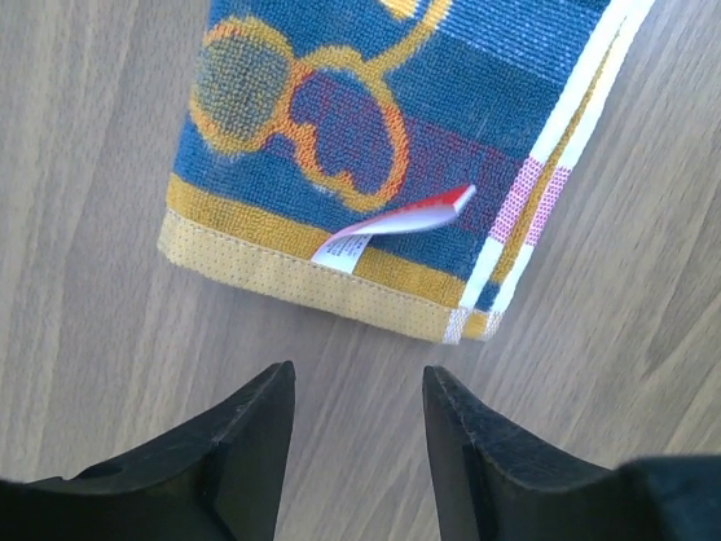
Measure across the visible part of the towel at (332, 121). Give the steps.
True span: about 12.6 cm
Opposite edges: (192, 88), (567, 177)
Span in the image = sqrt((567 - 192)^2 + (177 - 88)^2) = 385 px
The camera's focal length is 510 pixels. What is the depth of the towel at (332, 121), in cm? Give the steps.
Distance = focal length * true span / span in the image = 510 * 12.6 / 385 = 16.7 cm
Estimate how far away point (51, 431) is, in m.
0.221
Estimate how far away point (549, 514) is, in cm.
4.7
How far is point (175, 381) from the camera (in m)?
0.210
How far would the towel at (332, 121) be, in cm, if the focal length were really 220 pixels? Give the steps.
Distance = focal length * true span / span in the image = 220 * 12.6 / 385 = 7.2 cm
